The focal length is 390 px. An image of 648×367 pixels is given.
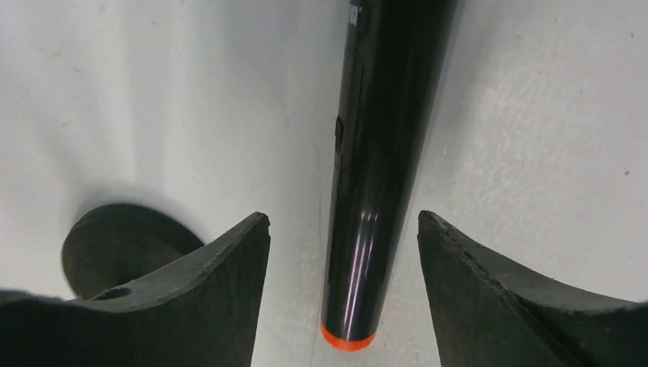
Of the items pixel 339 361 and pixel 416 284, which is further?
pixel 339 361

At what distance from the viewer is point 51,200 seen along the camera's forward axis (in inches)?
10.14

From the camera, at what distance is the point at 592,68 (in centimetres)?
14.9

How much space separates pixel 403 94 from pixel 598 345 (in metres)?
0.10

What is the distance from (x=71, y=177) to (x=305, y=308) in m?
0.17

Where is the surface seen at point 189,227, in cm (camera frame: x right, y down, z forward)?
(-8.1, 2.7, 24.0)

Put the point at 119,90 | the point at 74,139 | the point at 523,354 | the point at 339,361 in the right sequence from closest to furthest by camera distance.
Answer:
the point at 523,354, the point at 119,90, the point at 74,139, the point at 339,361

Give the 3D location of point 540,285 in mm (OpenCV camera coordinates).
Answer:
(44, 21, 77)

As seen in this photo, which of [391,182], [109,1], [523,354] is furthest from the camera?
[109,1]

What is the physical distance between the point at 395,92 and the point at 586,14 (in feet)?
0.27

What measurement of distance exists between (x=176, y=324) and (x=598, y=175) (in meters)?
0.18

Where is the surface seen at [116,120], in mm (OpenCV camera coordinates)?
(-113, -35, 216)

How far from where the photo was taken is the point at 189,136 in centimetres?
21.0

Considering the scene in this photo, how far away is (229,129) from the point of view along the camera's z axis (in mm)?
202

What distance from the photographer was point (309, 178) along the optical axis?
0.20 meters

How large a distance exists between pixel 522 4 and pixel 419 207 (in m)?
0.10

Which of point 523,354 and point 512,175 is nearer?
point 523,354

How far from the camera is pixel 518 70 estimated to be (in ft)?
0.51

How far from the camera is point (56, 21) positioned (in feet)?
0.64

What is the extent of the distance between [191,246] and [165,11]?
131mm

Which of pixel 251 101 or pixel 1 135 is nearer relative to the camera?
pixel 251 101

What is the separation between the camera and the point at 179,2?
0.581ft

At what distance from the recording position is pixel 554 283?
8.0 centimetres
